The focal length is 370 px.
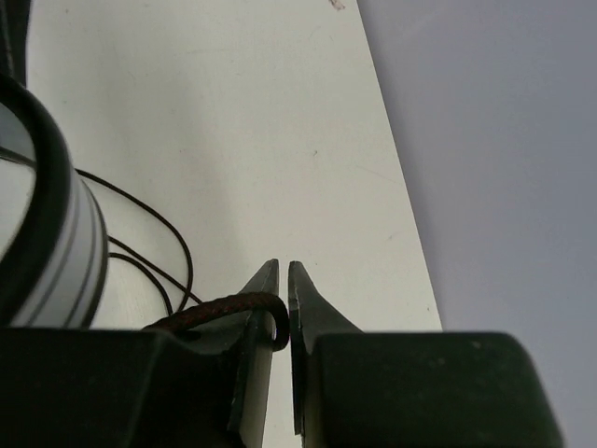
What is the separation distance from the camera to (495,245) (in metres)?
0.503

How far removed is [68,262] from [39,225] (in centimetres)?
1.9

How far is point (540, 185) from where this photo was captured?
1.457 feet

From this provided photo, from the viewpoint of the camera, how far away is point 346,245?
0.502 metres

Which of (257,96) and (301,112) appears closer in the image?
(257,96)

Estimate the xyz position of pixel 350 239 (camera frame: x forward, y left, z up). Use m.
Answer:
(0.507, -0.071, -0.014)

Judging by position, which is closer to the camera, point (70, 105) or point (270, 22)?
point (70, 105)

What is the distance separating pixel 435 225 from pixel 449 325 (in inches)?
6.42

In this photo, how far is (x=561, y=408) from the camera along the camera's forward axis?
18.68 inches

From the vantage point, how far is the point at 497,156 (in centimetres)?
47.9

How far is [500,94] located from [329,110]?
0.222m

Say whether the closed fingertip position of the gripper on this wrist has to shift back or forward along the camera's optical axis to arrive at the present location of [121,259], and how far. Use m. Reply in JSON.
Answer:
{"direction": "forward", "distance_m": 0.197}

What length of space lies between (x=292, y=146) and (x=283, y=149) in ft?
0.055

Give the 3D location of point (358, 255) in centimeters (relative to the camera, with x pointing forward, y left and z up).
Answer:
(51.1, -8.3, -3.6)

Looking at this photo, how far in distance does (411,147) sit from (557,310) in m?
0.302

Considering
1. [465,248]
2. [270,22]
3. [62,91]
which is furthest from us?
[465,248]

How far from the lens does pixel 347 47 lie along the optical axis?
1.869ft

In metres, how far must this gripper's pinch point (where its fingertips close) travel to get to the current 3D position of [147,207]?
0.263

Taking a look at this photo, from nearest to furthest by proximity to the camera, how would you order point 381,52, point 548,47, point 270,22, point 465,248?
point 548,47 → point 270,22 → point 465,248 → point 381,52

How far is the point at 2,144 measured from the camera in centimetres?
30.3

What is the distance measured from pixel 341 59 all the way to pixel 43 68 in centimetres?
39.3

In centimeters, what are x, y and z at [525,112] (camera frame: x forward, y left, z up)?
(44.2, -27.8, 14.3)

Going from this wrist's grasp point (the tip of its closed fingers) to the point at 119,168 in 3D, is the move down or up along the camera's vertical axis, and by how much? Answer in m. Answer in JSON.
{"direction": "up", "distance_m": 0.077}

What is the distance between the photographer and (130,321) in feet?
1.122

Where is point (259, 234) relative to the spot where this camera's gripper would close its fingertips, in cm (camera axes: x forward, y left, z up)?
(28.2, 4.0, 1.0)

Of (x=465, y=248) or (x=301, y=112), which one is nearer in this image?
(x=301, y=112)

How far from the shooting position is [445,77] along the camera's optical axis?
515 millimetres
